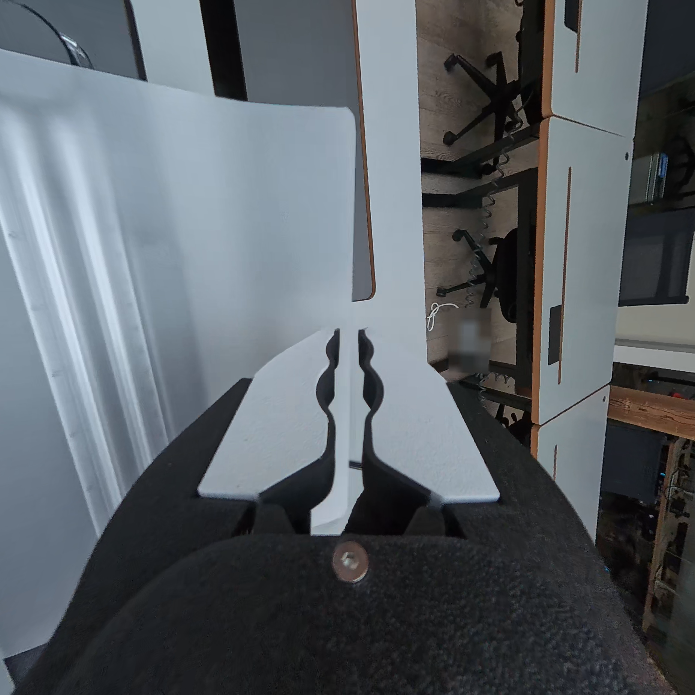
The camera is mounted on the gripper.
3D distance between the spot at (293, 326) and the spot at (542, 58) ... 156.4 centimetres
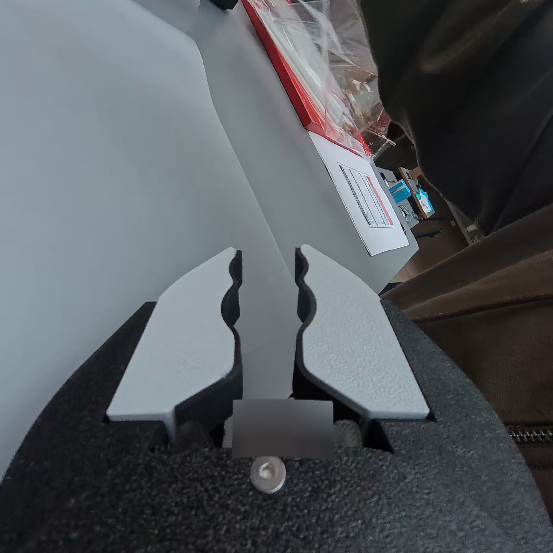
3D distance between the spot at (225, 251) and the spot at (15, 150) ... 10.8 centimetres
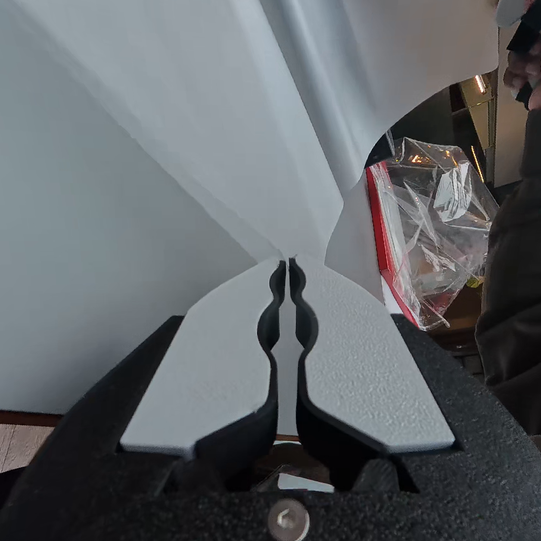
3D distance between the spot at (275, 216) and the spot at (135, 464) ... 20.6 centimetres
